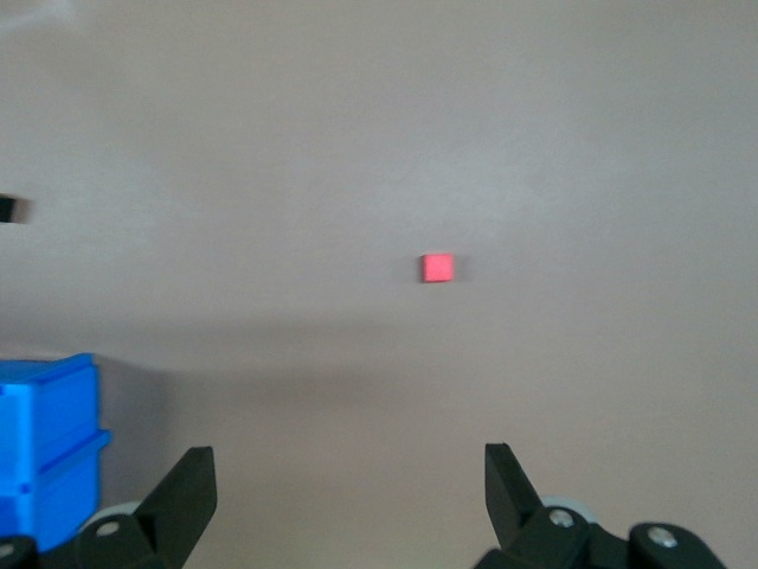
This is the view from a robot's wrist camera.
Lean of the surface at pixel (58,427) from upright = 7°
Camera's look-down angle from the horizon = 84°
